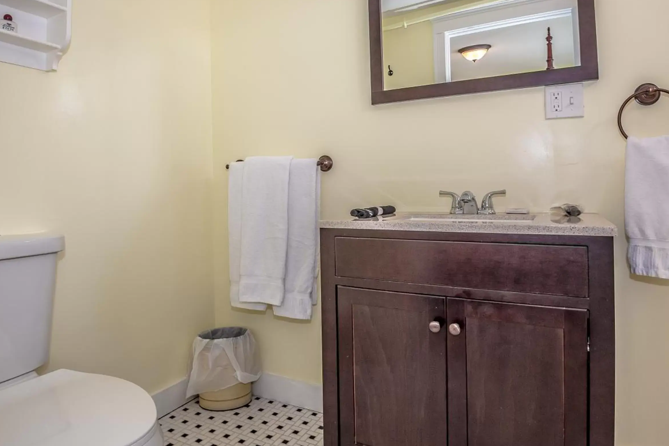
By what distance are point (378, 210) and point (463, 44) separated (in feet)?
2.22

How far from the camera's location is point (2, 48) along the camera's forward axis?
51.1 inches

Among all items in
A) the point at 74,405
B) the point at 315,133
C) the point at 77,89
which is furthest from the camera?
the point at 315,133

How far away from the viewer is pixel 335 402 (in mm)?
1315

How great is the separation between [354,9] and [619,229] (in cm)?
125

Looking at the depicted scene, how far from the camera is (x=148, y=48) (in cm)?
178

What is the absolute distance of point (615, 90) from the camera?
1.39 metres

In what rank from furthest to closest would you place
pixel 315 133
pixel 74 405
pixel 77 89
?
pixel 315 133 > pixel 77 89 > pixel 74 405

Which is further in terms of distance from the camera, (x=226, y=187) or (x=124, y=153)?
(x=226, y=187)

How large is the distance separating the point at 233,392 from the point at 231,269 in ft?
1.80

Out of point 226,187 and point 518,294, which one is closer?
point 518,294

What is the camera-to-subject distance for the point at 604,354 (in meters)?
1.02

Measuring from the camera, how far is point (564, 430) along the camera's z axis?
41.7 inches

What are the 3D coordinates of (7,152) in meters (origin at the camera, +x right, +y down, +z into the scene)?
(-1.00, -0.22, 1.32)

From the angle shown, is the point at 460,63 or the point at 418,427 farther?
the point at 460,63

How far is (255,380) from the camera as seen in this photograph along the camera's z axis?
1.95 m

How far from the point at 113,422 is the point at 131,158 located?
1.06 metres

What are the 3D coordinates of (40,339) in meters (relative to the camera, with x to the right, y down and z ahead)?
(-0.87, 0.35, 1.28)

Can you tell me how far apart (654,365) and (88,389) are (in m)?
1.65

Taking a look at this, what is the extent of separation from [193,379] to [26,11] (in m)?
1.48

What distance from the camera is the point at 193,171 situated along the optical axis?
200cm

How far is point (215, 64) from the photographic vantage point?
2085mm

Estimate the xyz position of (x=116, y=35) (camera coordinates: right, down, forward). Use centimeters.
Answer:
(-83, -71, 165)
